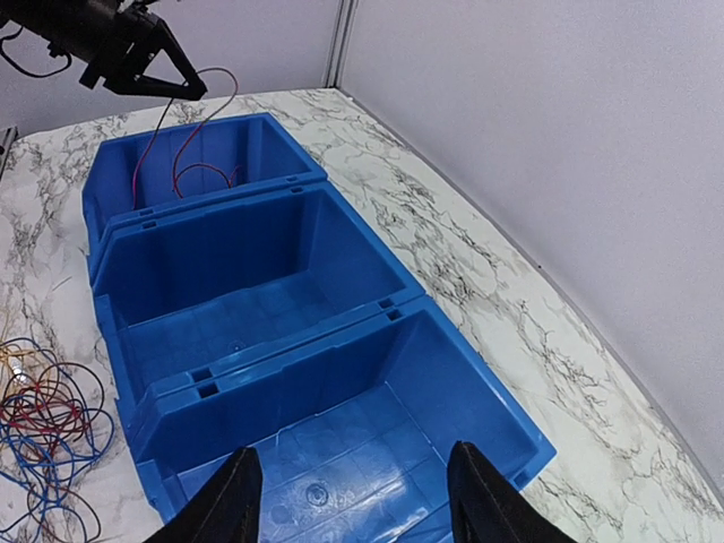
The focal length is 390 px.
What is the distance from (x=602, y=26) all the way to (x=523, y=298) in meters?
0.37

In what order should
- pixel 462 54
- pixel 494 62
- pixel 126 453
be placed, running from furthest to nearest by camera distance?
pixel 462 54 > pixel 494 62 > pixel 126 453

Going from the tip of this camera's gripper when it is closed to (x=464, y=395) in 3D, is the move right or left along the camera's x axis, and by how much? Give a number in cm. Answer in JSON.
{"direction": "right", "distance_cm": 8.0}

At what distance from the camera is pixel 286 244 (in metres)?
0.38

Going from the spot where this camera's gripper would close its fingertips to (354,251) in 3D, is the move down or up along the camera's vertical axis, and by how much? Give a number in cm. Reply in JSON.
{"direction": "up", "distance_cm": 6.7}

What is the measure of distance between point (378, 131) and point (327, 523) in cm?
65.1

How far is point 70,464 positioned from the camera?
23.3 centimetres

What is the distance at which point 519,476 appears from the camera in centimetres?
20.2

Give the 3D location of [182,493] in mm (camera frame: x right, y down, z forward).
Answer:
(-125, 166, 236)

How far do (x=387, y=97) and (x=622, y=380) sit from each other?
66.3 centimetres

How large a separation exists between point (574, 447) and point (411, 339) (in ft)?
0.76

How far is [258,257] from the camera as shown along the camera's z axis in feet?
1.23

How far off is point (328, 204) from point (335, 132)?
371 mm

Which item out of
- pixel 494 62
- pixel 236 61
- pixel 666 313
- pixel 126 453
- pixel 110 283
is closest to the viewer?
pixel 126 453

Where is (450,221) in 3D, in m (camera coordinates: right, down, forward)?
(0.144, -0.070, 0.559)

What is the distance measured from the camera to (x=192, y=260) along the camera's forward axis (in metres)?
0.33

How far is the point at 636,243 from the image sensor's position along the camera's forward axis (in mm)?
407

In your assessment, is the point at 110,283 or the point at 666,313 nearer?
the point at 110,283

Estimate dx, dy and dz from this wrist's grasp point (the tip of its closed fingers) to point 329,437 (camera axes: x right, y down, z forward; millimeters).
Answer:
(-20, 89, 212)

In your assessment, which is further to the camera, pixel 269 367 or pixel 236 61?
pixel 236 61

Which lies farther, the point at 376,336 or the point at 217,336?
the point at 217,336

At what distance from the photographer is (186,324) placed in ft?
1.15

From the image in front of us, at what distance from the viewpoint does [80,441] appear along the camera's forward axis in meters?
0.25

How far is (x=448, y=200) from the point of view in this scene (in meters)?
0.59

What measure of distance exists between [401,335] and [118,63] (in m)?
0.30

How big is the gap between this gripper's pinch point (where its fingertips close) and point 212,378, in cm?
14.4

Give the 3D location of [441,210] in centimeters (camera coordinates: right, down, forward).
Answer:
(13.3, -8.6, 57.1)
